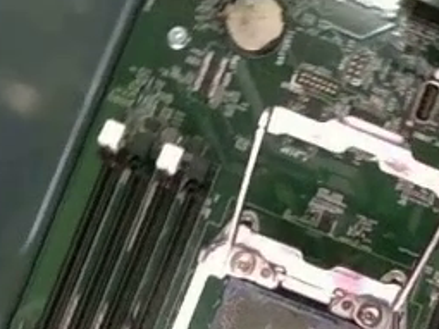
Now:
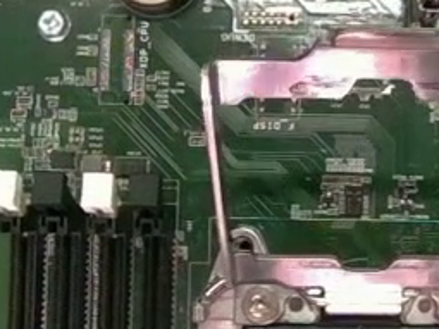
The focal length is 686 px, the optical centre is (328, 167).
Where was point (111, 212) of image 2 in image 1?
[172, 173]
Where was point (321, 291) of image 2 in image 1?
[283, 270]
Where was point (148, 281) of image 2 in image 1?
[178, 223]
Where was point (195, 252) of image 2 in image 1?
[213, 215]
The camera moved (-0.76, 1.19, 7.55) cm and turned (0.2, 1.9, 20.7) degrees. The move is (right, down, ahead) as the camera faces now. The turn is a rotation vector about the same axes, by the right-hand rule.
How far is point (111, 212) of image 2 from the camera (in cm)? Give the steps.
Same point in image 1: (172, 173)
Lens distortion: small
With the camera's turn undone = (172, 173) rotated by (-0.2, -1.9, -20.7) degrees = (161, 235)
Disparity in x = 161 - 111 = 50 px
Pixels from centre = 161 - 328 = -167 px
Depth = (focal length × move right - pixels from centre × move ahead) / disparity = (686 × (-0.76) - (-167) × 7.55) / 50 = (-521.36 - (-1260.85)) / 50 = 739.49 / 50 = 14.8 cm
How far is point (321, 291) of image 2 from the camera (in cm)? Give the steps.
Same point in image 1: (283, 270)
Lens distortion: small
With the camera's turn undone = (283, 270) rotated by (-0.2, -1.9, -20.7) degrees = (300, 286)
Disparity in x = 300 - 321 = -21 px
Pixels from centre = 300 - 328 = -28 px
Depth = (focal length × move right - pixels from centre × move ahead) / disparity = (686 × (-0.76) - (-28) × 7.55) / (-21) = (-521.36 - (-211.4)) / (-21) = -309.96 / (-21) = 14.8 cm
